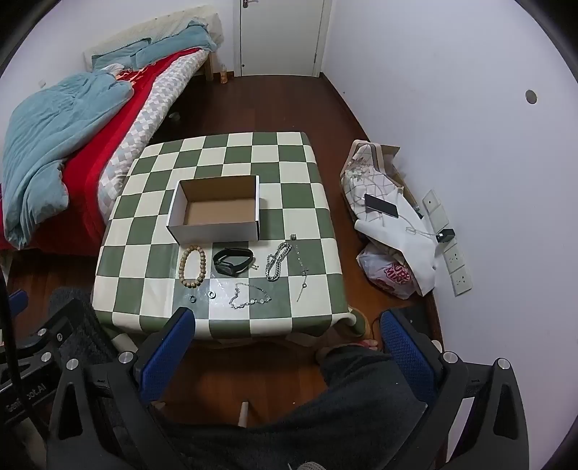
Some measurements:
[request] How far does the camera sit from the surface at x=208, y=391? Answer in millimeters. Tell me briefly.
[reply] 655 millimeters or so.
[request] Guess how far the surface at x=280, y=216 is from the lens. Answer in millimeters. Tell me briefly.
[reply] Approximately 497 millimeters.
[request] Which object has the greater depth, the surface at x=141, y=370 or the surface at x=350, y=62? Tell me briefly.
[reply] The surface at x=350, y=62 is further.
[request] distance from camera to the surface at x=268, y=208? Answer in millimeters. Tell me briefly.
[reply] Approximately 505 millimeters.
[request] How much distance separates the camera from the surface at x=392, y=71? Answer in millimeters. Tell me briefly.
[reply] Depth: 847 millimeters.
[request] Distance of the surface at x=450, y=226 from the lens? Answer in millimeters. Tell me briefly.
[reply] Roughly 707 millimeters.
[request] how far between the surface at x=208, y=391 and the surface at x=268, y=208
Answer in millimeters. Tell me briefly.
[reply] approx 685 millimeters
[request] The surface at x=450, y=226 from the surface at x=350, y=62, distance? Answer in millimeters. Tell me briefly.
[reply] Roughly 1506 millimeters in a straight line.
